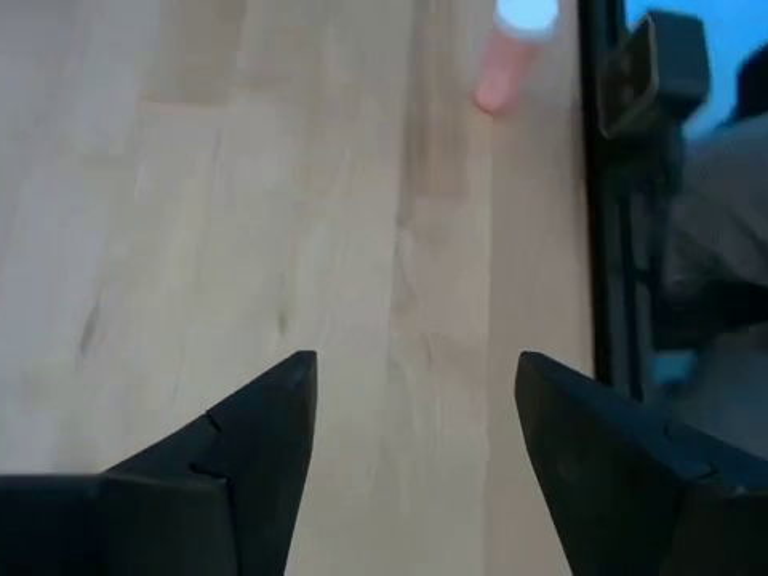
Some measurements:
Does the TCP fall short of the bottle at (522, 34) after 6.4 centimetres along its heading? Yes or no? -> Yes
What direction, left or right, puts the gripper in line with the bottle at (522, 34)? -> Right
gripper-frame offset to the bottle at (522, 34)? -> Right 5.5 centimetres, then up 8.4 centimetres, then forward 14.8 centimetres
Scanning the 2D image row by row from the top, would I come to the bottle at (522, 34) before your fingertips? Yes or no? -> Yes
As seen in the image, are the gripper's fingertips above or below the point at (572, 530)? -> Above
